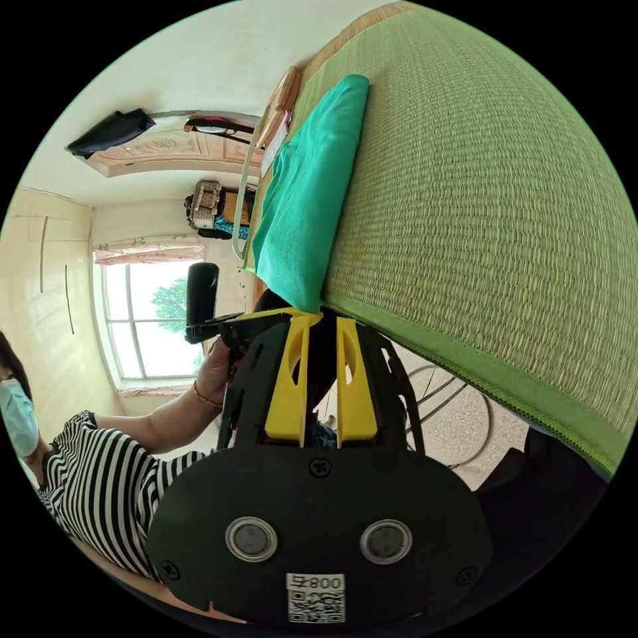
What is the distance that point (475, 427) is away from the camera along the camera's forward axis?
1.591 ft

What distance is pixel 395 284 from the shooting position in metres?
0.151

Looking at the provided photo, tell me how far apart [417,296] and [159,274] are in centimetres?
380.5

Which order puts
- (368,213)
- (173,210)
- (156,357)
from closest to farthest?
(368,213), (173,210), (156,357)

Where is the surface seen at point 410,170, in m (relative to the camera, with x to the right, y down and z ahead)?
(0.084, -0.143, 0.129)

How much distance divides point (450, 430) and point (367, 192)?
2.786 feet

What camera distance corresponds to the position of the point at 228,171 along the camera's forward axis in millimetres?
1570

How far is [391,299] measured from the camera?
0.154 m

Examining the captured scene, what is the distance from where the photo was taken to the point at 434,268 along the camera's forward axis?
0.385 ft

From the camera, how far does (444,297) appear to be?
0.365 ft

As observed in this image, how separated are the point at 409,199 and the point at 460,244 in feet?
0.225

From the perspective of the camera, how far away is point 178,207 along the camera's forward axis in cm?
210.9

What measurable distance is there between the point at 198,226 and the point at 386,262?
2875 millimetres

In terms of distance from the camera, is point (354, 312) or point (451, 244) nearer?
point (451, 244)

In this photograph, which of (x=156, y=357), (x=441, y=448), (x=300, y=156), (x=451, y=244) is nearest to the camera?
(x=451, y=244)

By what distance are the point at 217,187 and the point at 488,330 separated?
9.071 feet

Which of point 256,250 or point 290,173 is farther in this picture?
point 256,250

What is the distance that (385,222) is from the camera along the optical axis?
0.161 m

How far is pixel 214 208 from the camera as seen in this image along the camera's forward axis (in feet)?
6.053

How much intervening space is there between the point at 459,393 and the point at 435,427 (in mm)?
198

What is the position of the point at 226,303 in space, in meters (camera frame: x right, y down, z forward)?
(-1.690, -0.344, 3.056)

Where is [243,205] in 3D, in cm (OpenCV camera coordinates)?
(-105.9, -159.5, 211.6)

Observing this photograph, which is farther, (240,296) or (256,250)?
(240,296)
